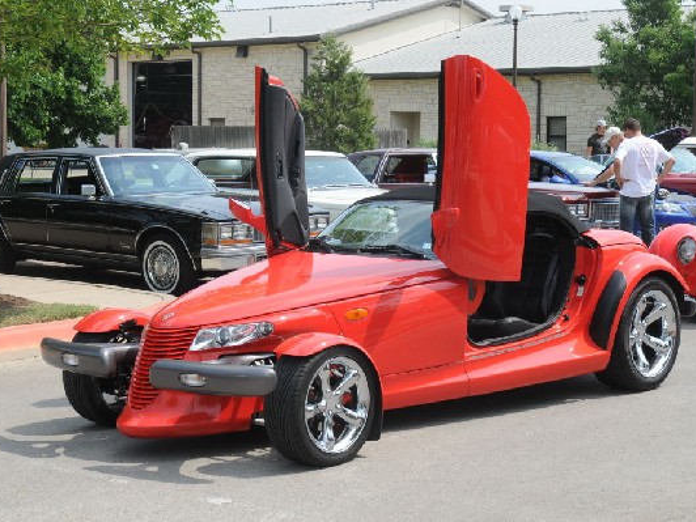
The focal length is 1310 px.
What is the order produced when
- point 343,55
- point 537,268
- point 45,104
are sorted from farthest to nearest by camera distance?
point 343,55 → point 45,104 → point 537,268

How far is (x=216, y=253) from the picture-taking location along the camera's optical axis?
13836 millimetres

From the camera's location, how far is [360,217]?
8500mm

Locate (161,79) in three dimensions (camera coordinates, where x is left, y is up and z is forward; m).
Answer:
(7.03, 6.86, 49.58)

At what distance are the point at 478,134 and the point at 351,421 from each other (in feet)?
6.02

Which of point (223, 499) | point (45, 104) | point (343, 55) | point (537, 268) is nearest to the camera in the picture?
point (223, 499)

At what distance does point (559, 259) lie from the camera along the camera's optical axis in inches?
342

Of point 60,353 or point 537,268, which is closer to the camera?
point 60,353

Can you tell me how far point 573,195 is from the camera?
16.9 metres

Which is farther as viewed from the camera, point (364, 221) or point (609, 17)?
point (609, 17)

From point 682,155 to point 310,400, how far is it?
59.5 ft

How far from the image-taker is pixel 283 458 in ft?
22.8

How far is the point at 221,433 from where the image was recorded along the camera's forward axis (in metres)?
7.45

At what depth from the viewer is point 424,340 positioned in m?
7.42

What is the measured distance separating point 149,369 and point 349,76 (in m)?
33.0

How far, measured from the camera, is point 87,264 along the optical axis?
15.2 m

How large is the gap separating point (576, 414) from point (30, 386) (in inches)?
153

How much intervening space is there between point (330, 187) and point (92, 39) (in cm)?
456

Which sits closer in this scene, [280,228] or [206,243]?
[280,228]

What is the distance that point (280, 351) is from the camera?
666 centimetres

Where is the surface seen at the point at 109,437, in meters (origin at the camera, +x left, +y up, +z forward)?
(1.38, -1.02, 7.59)

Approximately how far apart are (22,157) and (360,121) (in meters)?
23.0

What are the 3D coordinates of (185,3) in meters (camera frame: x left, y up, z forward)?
(1.71, 2.70, 13.78)
